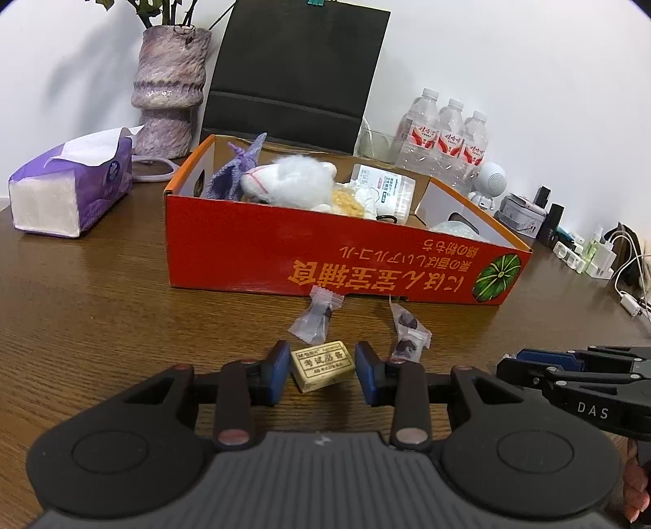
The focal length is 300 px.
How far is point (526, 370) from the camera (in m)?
0.165
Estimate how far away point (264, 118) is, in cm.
43.3
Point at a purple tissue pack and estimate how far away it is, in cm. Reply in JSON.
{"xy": [82, 182], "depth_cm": 19.4}
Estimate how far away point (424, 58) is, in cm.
47.8
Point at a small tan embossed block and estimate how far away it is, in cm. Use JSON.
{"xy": [317, 366], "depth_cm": 15.5}
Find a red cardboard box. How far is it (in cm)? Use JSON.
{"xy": [222, 245], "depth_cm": 18.6}
